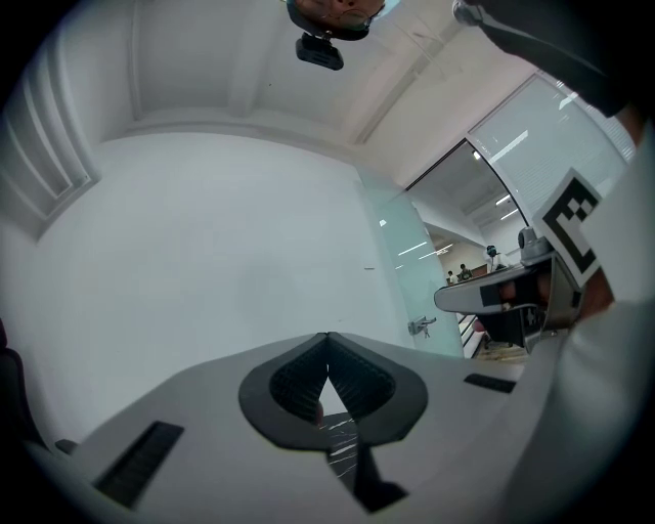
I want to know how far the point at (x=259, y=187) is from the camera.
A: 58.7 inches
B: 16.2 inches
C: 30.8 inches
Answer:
C
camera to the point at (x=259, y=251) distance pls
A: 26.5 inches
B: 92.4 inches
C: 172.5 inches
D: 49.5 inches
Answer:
A
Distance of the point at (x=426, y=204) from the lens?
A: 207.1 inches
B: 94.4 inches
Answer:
B
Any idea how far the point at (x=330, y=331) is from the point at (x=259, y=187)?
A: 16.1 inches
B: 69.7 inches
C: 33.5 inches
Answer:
C
